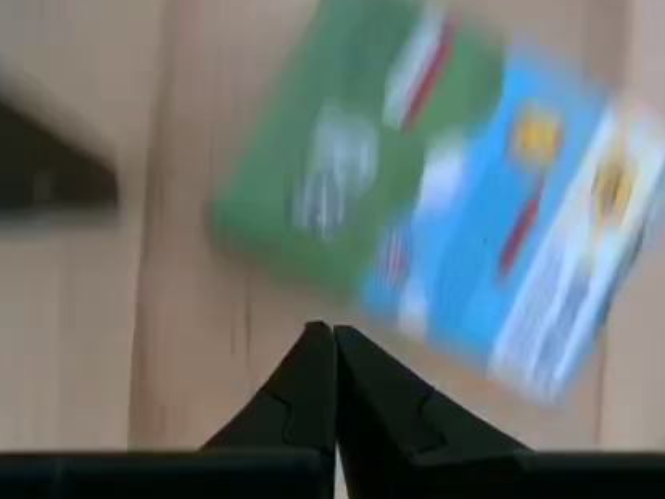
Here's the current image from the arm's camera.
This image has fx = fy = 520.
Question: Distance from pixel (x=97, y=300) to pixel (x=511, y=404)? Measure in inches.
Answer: 4.8 in.

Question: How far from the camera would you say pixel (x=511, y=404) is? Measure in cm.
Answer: 15.6 cm.

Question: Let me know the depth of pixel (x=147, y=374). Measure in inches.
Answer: 5.5 in.

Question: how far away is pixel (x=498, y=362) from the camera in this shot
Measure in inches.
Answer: 4.9 in.

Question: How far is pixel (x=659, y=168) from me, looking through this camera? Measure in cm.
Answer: 13.5 cm.

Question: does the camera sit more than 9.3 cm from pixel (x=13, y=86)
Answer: Yes.

